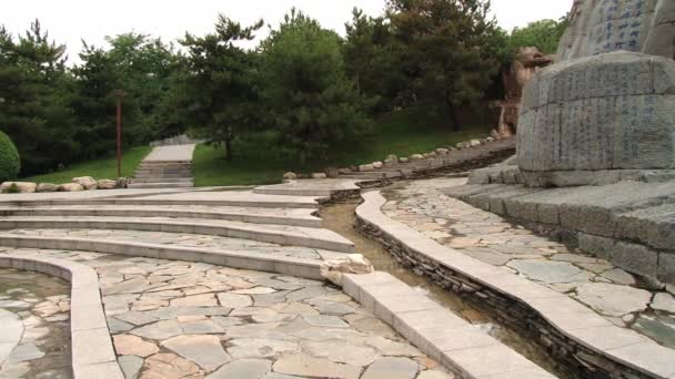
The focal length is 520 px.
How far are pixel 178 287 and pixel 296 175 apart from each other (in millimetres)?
12561

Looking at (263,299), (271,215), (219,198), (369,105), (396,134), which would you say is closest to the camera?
(263,299)

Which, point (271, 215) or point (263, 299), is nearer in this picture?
point (263, 299)

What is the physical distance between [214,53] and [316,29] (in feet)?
13.4

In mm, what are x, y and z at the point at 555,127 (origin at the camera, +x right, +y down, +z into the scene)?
(3035, -857, 7215)

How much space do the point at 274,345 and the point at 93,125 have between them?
23902 mm

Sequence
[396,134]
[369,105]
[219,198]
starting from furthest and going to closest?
[396,134] > [369,105] > [219,198]

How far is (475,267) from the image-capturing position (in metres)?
5.01

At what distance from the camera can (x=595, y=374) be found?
312 cm

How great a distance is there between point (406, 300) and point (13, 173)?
17572mm

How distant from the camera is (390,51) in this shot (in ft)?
73.6

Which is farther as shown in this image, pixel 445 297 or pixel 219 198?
pixel 219 198

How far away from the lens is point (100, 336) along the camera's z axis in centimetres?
364

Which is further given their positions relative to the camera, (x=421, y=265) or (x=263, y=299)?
(x=421, y=265)

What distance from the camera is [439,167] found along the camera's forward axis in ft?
57.5

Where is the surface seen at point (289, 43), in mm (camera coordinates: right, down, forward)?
(-1662, -5024, 17844)

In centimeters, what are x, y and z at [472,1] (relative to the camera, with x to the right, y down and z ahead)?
(564, -787, 2169)

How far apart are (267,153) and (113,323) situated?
18.3m

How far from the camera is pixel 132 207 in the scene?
10.9 metres

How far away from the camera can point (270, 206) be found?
10578 mm

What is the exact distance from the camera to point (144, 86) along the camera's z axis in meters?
39.2

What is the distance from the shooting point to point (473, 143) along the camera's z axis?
2034cm

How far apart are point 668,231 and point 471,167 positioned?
13.7m
